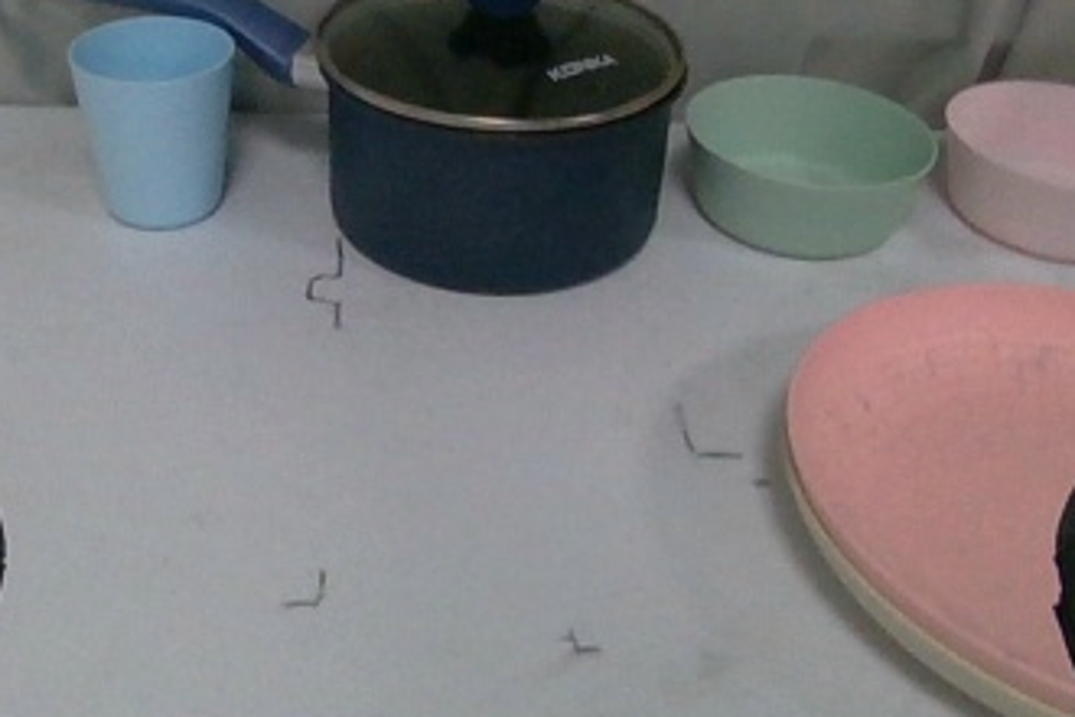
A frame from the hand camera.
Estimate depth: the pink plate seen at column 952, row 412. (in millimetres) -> About 503 millimetres
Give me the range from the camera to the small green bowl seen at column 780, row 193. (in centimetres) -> About 59.1 centimetres
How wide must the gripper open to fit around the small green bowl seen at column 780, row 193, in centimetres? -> About 11.2 centimetres
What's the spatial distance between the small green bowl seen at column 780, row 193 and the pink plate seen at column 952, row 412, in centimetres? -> About 12.9 centimetres
